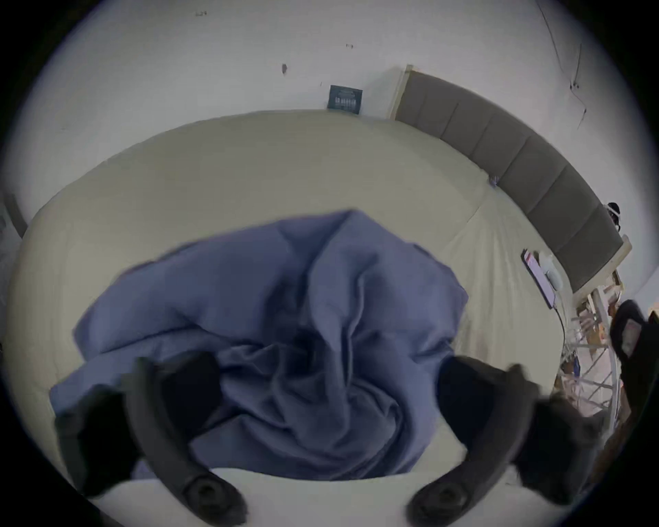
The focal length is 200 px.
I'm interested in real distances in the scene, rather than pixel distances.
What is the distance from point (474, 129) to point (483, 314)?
0.711 metres

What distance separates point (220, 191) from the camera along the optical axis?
24.0 centimetres

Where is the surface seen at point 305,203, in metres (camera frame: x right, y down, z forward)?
(-0.033, -0.082, 0.252)

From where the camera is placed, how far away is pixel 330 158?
34.5 centimetres

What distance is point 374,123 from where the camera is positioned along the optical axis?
0.625m

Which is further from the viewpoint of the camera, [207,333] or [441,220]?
[441,220]

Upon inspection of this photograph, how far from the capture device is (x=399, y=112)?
0.743 meters

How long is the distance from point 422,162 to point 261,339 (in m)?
0.537

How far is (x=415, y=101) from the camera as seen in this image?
2.102ft

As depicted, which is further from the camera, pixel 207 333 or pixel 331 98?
pixel 331 98

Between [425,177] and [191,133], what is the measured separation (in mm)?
648

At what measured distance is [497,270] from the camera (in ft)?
0.858

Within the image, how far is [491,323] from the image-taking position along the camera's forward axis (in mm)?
201

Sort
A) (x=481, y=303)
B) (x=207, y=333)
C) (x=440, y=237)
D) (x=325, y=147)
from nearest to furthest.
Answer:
(x=207, y=333)
(x=481, y=303)
(x=440, y=237)
(x=325, y=147)

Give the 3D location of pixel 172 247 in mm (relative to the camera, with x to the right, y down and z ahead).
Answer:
(-180, -19, 175)

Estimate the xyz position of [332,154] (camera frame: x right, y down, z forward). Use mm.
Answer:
(5, -228, 361)

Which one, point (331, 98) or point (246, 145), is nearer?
point (246, 145)

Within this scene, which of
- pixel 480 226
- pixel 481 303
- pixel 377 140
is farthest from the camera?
pixel 377 140

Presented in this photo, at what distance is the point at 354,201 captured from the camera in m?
0.273

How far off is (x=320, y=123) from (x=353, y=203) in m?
0.431

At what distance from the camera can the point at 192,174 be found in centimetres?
26.0

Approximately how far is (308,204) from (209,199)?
14.0 cm

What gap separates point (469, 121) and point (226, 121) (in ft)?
2.851
